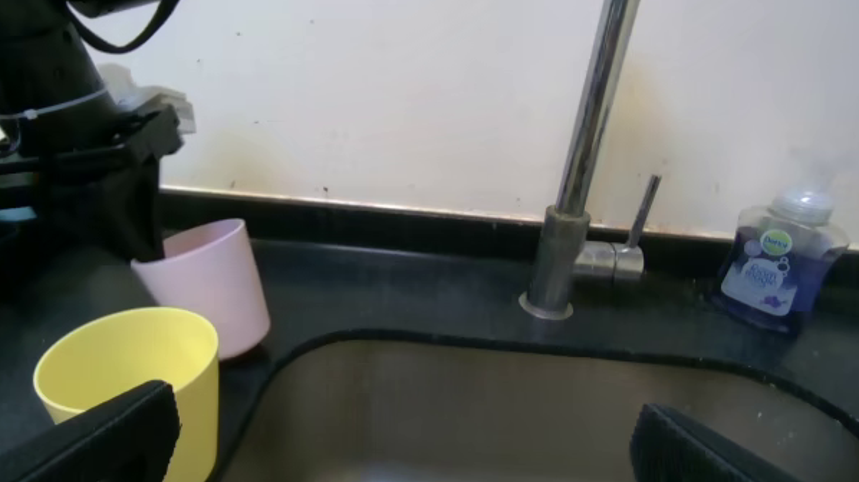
direction to move the soap bottle to reach the faucet, left or right: left
In the image, the sideways direction toward the pink cup for the gripper is left.
Looking at the image, the pink cup is positioned relative to the faucet in this vertical direction: down.
The faucet is the target; the vertical direction the soap bottle needs to travel in the image is up.
